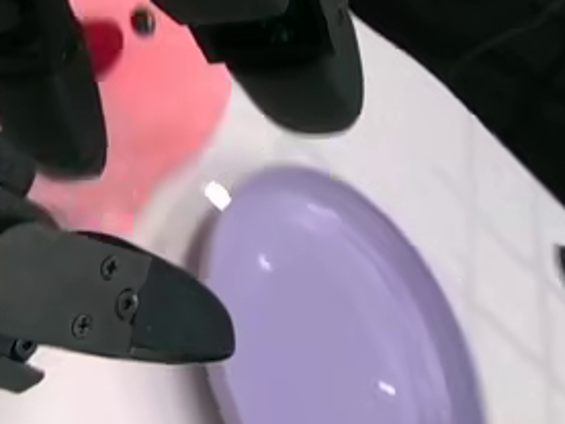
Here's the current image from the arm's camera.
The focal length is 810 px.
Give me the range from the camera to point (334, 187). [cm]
48.0 centimetres.
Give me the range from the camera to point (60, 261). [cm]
11.4 centimetres.
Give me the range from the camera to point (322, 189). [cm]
47.3 centimetres.
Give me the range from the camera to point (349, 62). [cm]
15.3 centimetres.
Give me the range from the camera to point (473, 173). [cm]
66.4 centimetres.
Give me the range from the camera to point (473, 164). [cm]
67.3 centimetres.
